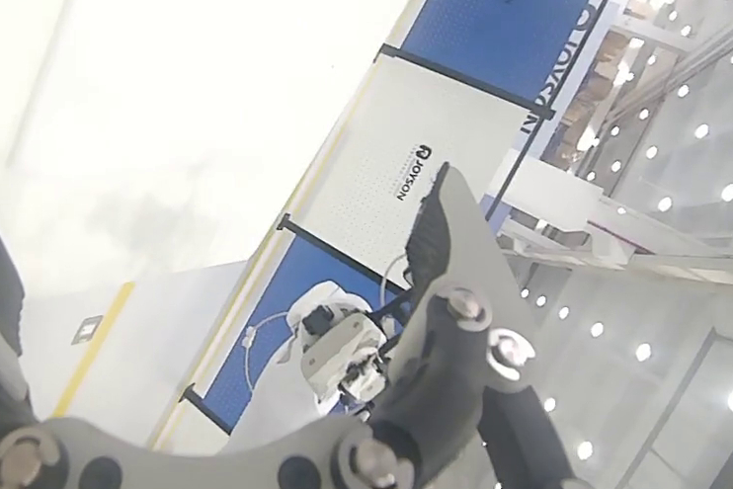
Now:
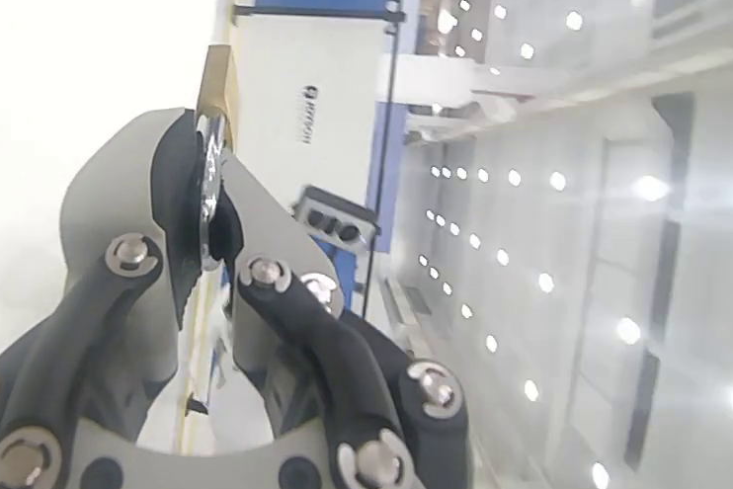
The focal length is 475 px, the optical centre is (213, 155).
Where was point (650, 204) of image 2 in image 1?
[732, 416]
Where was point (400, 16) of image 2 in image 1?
[547, 115]
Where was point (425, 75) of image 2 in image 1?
[544, 185]
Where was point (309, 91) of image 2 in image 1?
[422, 151]
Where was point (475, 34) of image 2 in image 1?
[614, 164]
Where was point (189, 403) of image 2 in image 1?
[182, 392]
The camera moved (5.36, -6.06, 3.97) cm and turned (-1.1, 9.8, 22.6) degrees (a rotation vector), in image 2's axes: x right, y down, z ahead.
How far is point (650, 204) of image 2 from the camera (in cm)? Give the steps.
Match in image 1: (732, 416)
Lens distortion: too large to triangulate
Depth by eye ~ 359.0 cm
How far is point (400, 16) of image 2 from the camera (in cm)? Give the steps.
Match in image 1: (547, 115)
Lens distortion: too large to triangulate
Depth by eye ~ 306.9 cm
